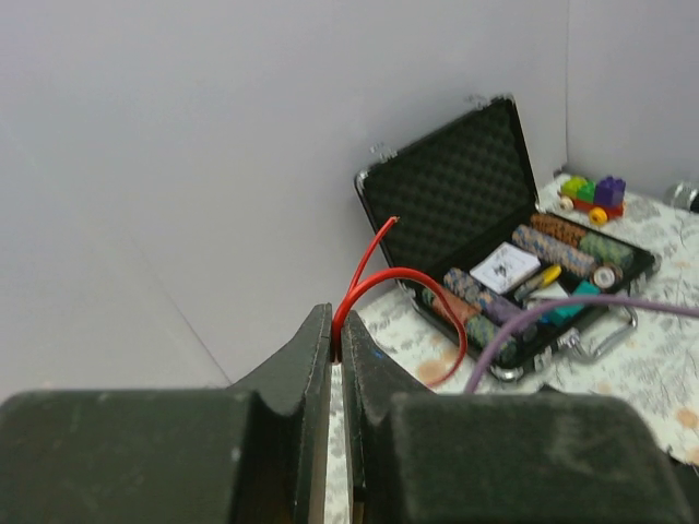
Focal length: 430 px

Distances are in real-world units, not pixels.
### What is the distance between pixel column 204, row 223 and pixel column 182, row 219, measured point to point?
about 28 mm

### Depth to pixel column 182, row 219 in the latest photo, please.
about 549 mm

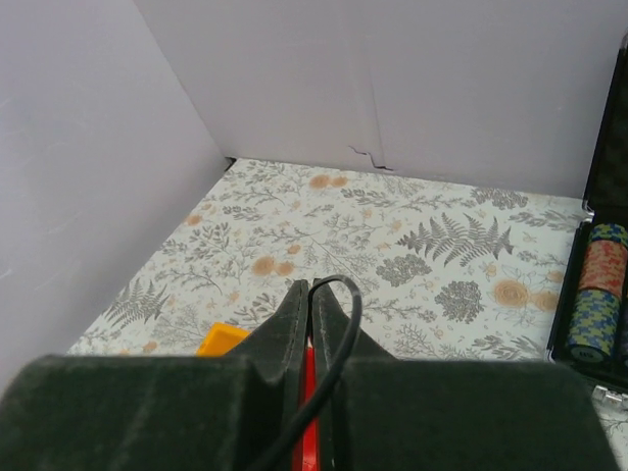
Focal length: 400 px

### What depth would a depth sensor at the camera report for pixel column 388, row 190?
about 675 mm

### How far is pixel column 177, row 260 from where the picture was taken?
about 719 mm

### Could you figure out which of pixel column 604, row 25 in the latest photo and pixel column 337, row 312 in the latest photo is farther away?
pixel column 604, row 25 in the latest photo

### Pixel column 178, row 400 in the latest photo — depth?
about 31 mm

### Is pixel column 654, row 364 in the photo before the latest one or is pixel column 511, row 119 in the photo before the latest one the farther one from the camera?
pixel column 511, row 119 in the photo before the latest one

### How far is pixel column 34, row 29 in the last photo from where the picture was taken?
about 582 mm

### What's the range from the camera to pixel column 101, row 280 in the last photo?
about 734 mm

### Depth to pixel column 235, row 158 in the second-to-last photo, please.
about 549 mm

